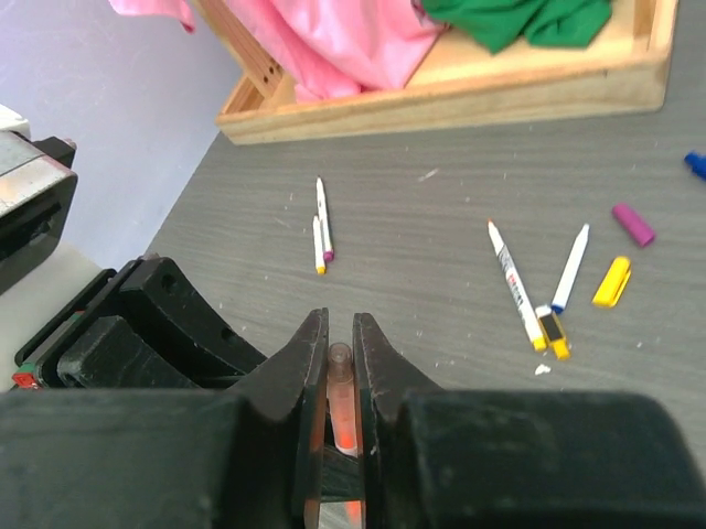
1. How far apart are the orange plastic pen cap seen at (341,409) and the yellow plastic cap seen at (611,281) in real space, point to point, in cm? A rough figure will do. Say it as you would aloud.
Twenty-seven centimetres.
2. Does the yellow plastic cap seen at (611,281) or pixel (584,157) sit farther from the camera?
Pixel (584,157).
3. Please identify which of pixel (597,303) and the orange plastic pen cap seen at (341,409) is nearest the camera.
The orange plastic pen cap seen at (341,409).
